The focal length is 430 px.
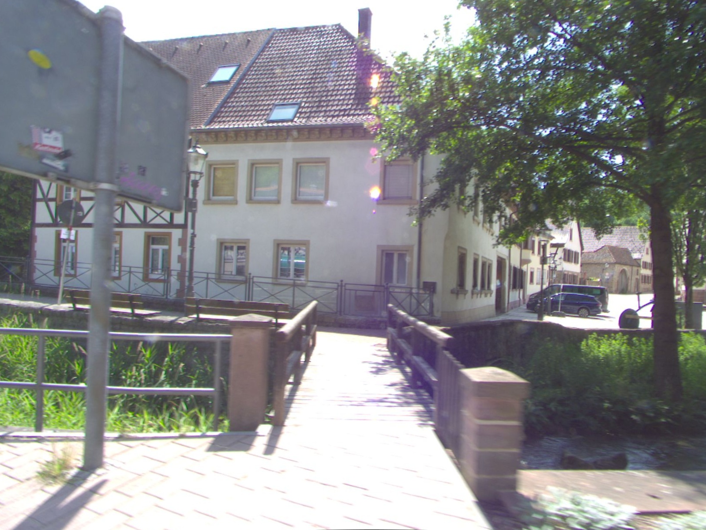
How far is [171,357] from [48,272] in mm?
14561

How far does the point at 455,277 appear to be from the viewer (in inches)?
594

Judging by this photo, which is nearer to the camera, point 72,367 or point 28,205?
point 72,367

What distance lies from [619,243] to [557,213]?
246ft

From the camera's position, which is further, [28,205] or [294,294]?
[28,205]

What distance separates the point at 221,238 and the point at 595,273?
67.7 metres

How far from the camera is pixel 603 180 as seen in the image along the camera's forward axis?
12122 millimetres

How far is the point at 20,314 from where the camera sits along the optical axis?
32.0 ft

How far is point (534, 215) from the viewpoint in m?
11.3

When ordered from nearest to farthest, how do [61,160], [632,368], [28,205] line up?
[61,160] < [632,368] < [28,205]

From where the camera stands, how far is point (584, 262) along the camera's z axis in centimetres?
6905

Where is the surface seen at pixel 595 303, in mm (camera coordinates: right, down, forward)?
(15442, 2347, 26907)

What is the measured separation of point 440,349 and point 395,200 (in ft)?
20.6

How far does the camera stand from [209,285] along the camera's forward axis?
16.6 meters

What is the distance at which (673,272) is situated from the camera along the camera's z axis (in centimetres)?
967

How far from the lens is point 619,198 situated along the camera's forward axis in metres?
14.2

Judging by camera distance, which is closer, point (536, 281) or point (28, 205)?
point (28, 205)

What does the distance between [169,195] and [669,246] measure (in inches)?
418

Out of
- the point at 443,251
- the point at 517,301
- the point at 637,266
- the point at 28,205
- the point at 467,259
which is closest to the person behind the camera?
the point at 443,251

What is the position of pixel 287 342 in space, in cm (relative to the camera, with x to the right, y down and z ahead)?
(-127, 145, 849)

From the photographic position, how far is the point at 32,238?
21.3m

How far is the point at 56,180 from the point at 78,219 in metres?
9.01

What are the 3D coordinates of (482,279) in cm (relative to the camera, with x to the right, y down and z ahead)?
(617, 65, 2028)
